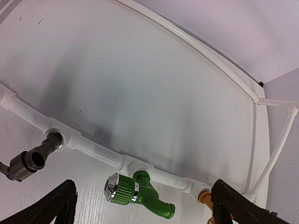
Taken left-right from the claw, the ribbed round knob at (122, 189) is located 26 mm to the left.
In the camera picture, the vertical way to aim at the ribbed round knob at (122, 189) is down.
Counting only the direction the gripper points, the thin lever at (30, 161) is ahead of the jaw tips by 19 mm.
